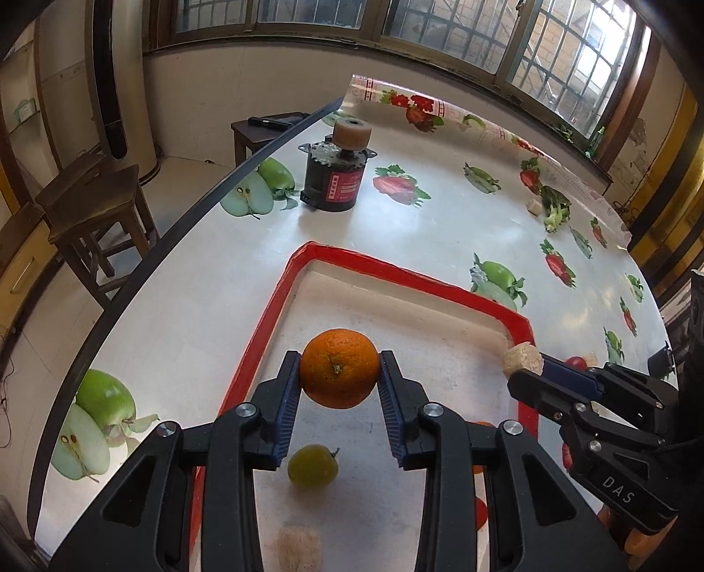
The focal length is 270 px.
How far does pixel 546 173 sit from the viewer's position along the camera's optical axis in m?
0.429

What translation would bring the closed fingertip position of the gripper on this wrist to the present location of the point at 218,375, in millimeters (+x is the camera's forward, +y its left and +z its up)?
(28, 78, -22)

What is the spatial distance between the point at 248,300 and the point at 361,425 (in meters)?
0.119

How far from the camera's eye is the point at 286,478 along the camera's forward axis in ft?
0.424

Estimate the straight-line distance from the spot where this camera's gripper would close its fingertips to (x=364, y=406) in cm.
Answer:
5.6

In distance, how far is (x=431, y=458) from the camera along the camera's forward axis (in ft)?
0.215

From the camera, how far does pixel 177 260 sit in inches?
7.10

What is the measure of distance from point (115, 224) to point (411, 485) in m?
1.670

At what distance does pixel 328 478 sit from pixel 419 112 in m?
0.556

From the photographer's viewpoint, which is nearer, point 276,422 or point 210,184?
point 276,422

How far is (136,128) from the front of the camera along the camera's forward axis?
109.2cm

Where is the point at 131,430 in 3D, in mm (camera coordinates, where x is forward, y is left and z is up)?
(119, 133, -91)

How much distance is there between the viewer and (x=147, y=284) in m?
0.161

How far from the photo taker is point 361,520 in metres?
0.119

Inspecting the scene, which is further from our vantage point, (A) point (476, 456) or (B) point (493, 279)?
(B) point (493, 279)

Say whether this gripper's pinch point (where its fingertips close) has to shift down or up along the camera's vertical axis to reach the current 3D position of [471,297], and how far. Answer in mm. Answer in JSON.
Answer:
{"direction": "up", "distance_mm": 28}

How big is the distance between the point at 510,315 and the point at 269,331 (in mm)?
192

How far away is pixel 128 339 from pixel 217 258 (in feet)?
0.311

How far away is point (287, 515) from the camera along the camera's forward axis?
11.5 cm

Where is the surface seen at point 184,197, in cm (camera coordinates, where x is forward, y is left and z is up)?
(133.9, 89.6, 53.1)

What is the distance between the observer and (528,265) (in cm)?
28.5

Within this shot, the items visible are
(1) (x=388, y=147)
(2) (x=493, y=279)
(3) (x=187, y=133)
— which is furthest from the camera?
(3) (x=187, y=133)

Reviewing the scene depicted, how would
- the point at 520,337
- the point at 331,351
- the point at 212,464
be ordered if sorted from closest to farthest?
the point at 212,464
the point at 331,351
the point at 520,337

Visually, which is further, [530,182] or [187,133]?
[187,133]

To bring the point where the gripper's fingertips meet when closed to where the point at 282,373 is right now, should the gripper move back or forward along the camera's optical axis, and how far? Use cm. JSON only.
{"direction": "back", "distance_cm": 2.9}

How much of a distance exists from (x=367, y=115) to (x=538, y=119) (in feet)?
3.345

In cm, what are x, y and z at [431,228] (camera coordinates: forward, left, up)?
(28.3, -10.4, 6.7)
